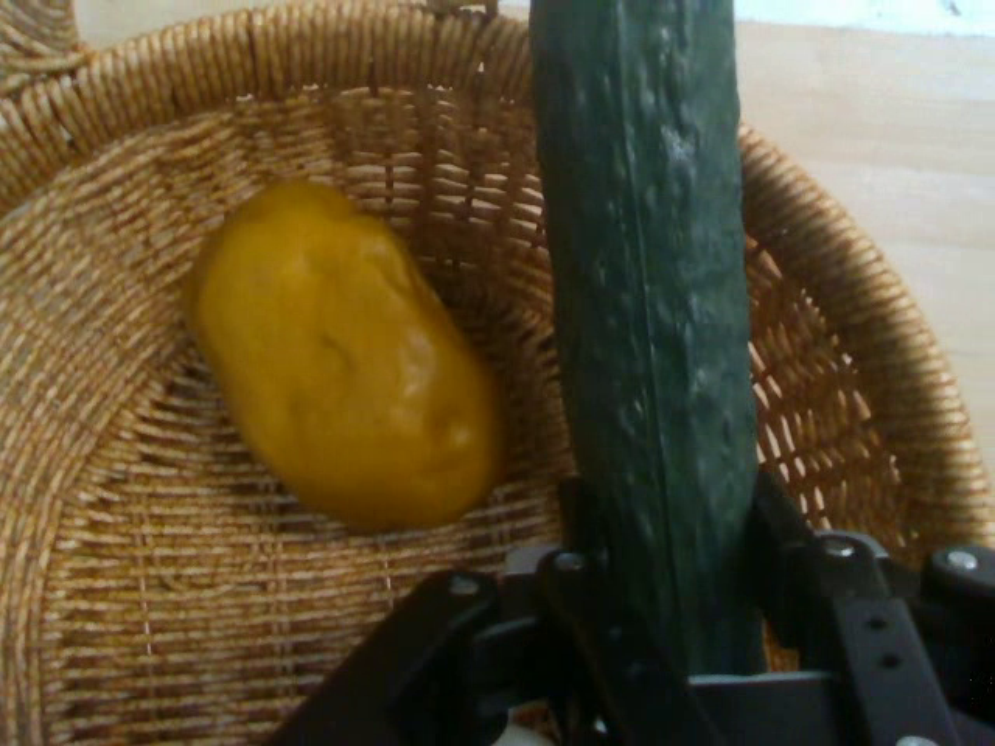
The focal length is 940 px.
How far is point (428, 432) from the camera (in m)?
0.207
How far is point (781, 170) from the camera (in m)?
0.200
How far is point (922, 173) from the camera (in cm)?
28.2
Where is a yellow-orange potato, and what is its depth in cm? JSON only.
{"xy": [342, 375], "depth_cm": 20.5}
